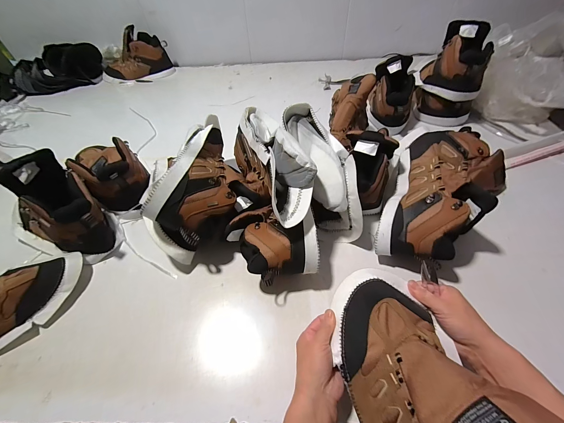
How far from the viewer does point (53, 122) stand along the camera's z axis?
895mm

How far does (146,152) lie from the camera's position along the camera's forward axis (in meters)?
0.736

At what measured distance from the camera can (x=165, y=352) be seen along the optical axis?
0.405 m

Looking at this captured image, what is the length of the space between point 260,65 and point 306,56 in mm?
208

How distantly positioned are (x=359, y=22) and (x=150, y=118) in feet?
2.922

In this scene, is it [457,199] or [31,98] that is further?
[31,98]

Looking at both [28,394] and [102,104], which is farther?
[102,104]

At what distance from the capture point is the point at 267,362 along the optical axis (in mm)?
382

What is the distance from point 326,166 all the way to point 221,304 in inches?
12.16

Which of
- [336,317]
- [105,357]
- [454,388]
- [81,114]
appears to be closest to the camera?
[454,388]

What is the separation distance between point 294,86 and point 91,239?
811mm

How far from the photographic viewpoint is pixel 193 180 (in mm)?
430

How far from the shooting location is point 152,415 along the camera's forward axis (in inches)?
13.84

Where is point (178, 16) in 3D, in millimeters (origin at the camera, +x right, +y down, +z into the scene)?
(-410, -775, 1009)

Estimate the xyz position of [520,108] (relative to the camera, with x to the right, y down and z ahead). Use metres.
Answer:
(0.666, -0.288, 0.708)

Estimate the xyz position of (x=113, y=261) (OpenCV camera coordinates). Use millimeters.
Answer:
(-341, 101, 513)

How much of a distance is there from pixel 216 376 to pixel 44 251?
0.449m

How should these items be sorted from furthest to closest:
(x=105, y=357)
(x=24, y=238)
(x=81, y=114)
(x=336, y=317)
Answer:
(x=81, y=114) > (x=24, y=238) > (x=105, y=357) > (x=336, y=317)

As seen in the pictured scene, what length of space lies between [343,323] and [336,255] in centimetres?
16.6

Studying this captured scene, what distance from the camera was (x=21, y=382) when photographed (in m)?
0.388

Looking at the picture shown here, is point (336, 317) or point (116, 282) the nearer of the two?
point (336, 317)

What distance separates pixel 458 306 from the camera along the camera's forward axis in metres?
0.341

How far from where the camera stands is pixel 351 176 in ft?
1.477
